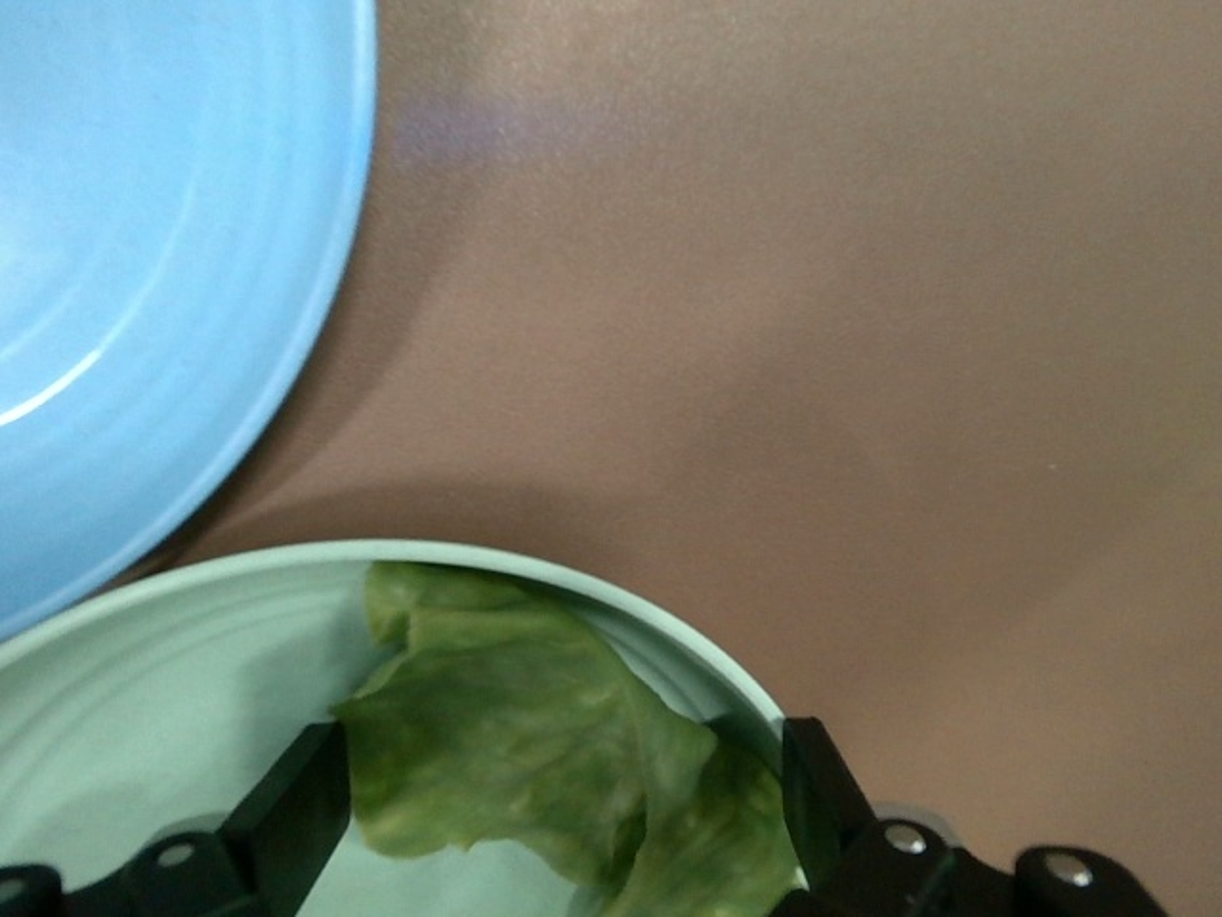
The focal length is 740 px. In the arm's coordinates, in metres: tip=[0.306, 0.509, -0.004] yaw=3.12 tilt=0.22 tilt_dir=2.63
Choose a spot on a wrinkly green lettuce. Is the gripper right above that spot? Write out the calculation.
Wrinkly green lettuce: at (516, 738)
Spot straight below the gripper: (566, 730)
Gap right in the image ≈ -0.012 m
Gap up in the image ≈ 0.014 m
Image right, in the arm's axes = (cos(yaw), sin(yaw)) = (cos(3.12), sin(3.12)) = (-1.000, 0.022)
Image up, in the arm's axes = (-sin(yaw), cos(yaw)) = (-0.022, -1.000)
Move = gap right × image right + gap up × image up = -0.012 × (-1.000, 0.022) + 0.014 × (-0.022, -1.000) = (0.012, -0.014) m
New position = tip + move = (0.306, 0.509) + (0.012, -0.014) = (0.318, 0.495) m
Length of the move = √(0.012² + (-0.014)²) = 0.018 m
Lined up (within 0.02 m)? 0.018 < 0.02, so yes
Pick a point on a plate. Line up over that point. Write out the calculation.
Plate: at (136, 709)
Spot straight below the gripper: (566, 730)
Gap right in the image ≈ -0.081 m
Gap up in the image ≈ 0.019 m
Image right, in the arm's axes = (cos(yaw), sin(yaw)) = (cos(3.12), sin(3.12)) = (-1.000, 0.022)
Image up, in the arm's axes = (-sin(yaw), cos(yaw)) = (-0.022, -1.000)
Move = gap right × image right + gap up × image up = -0.081 × (-1.000, 0.022) + 0.019 × (-0.022, -1.000) = (0.081, -0.021) m
New position = tip + move = (0.306, 0.509) + (0.081, -0.021) = (0.387, 0.488) m
Length of the move = √(0.081² + (-0.021)²) = 0.084 m
Lined up before the move (within 0.02 m)? 0.084 ≥ 0.02, so no
